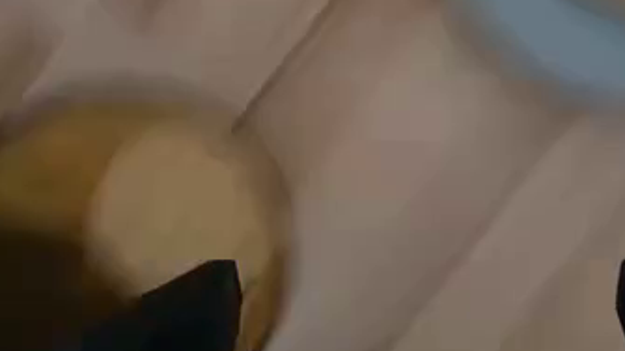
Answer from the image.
Estimate depth: point x=329, y=109. Give it in millimeters. Leave out the unit. Answer: 317
Between point x=282, y=196 and point x=260, y=161, what's the distance? Give it in millimeters. Leave out the unit. Answer: 22
Need depth of point x=338, y=53 from the camera. Give it in millimeters. Leave out the unit. Answer: 315
So how far away from us is point x=260, y=161 in this picture? Give it in millimeters. Leave out the unit. Answer: 320
What's the depth to point x=282, y=196? Give it in millimeters. Leave out the unit. Answer: 322
In the actual world, point x=338, y=53 is how far from point x=547, y=157? Give it in millimeters. Leave out the unit. Answer: 126
What is the Euclidean distance between point x=487, y=68 and point x=329, y=109? Give it in millimeters. Leave out the unit. Answer: 87
What distance separates point x=487, y=68 from the camera? Give it in millimeters. Leave out the unit. Answer: 314
